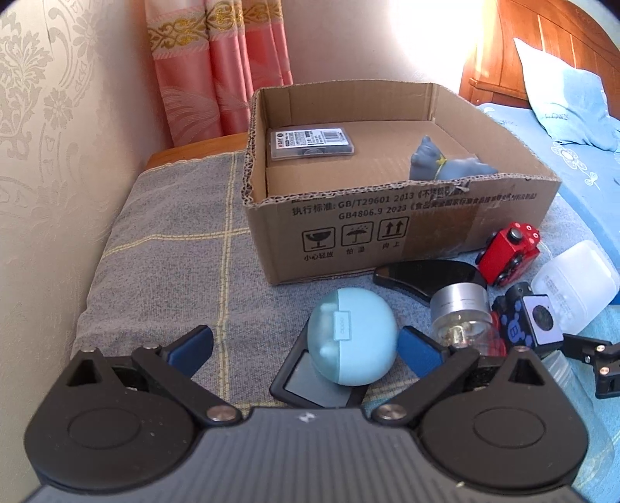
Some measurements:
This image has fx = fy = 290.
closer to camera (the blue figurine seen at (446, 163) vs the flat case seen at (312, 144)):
The blue figurine
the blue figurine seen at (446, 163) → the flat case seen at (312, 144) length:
14.1 cm
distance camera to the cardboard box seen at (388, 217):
16.9 cm
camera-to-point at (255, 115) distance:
24.8 cm
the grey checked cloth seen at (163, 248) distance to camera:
23.1 cm
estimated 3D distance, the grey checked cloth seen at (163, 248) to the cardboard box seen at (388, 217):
18.6 cm
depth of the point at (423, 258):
20.6 cm
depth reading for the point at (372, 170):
26.7 cm
